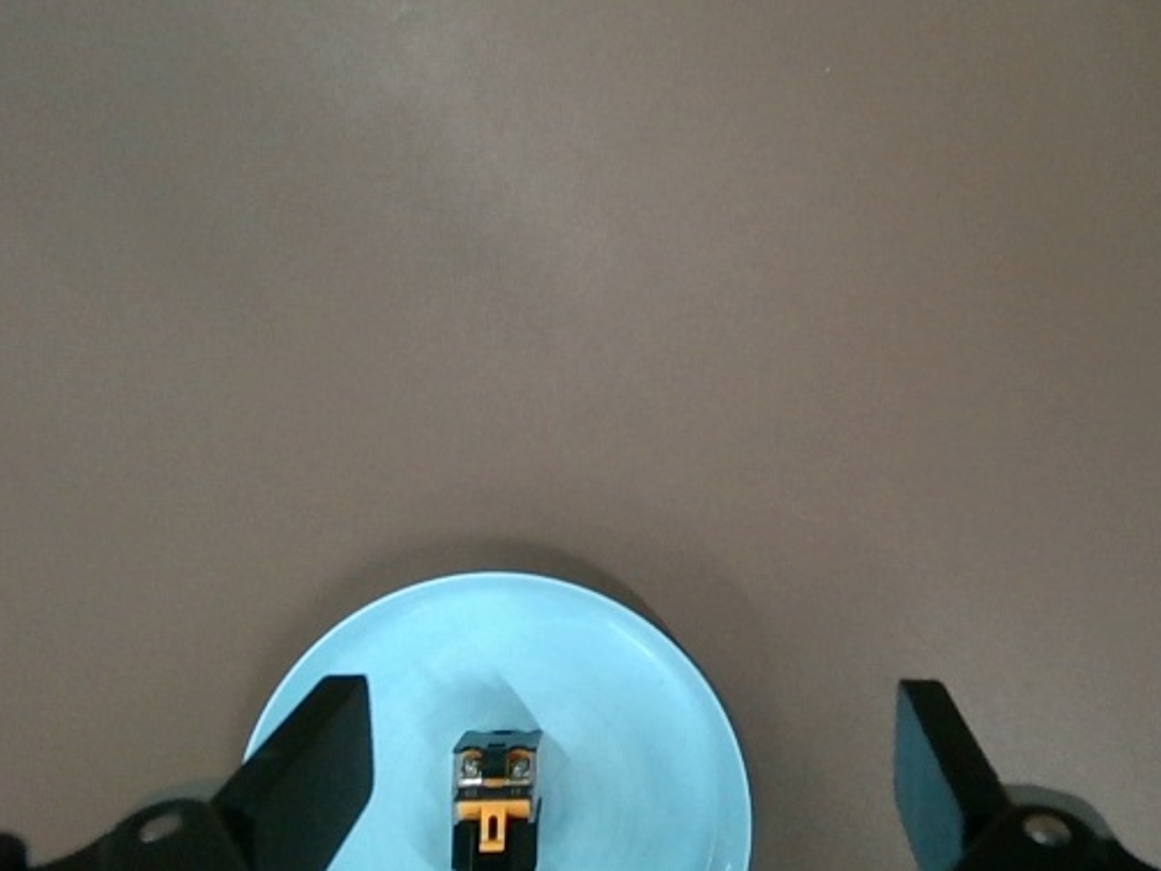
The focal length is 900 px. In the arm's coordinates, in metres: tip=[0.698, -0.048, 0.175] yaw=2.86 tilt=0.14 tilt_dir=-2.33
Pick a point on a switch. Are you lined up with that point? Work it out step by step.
Switch: at (501, 828)
Where the gripper would land: (632, 572)
Offset right in the picture ≈ -0.046 m
Offset up in the picture ≈ -0.079 m
Picture right, in the arm's axes = (cos(yaw), sin(yaw)) = (cos(2.86), sin(2.86)) = (-0.961, 0.278)
Picture up, in the arm's axes = (-sin(yaw), cos(yaw)) = (-0.278, -0.961)
Move = offset right * picture right + offset up * picture up = -0.046 * (-0.961, 0.278) + (-0.079) * (-0.278, -0.961) = (0.066, 0.063) m
New position = tip + move = (0.698, -0.048) + (0.066, 0.063) = (0.764, 0.015) m
Distance to move = sqrt(0.066^2 + 0.063^2) = 0.091 m
Lined up (within 0.02 m)? 0.091 >= 0.02, so no
